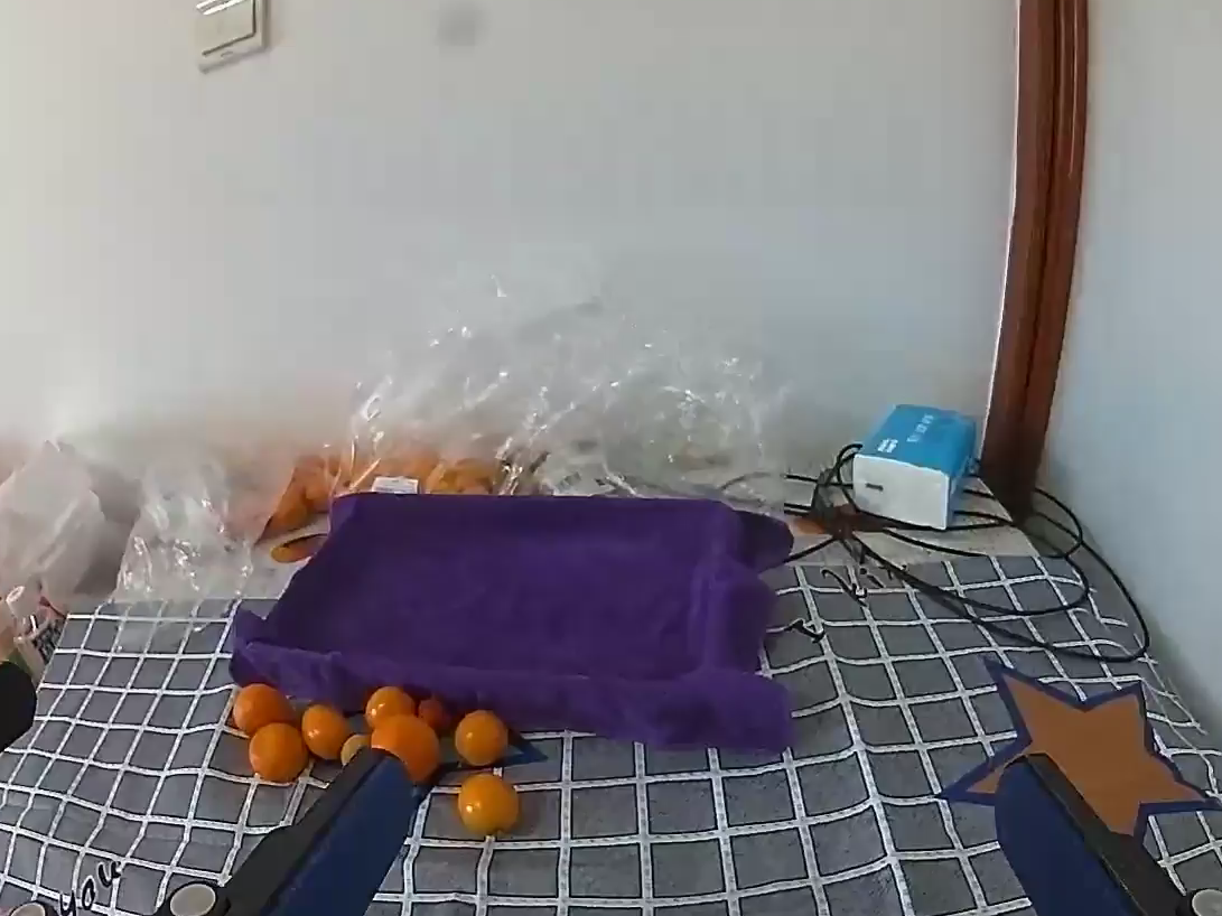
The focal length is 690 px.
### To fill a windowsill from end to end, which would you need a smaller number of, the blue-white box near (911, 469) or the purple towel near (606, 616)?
the purple towel

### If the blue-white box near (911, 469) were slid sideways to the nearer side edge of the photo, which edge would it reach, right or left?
right

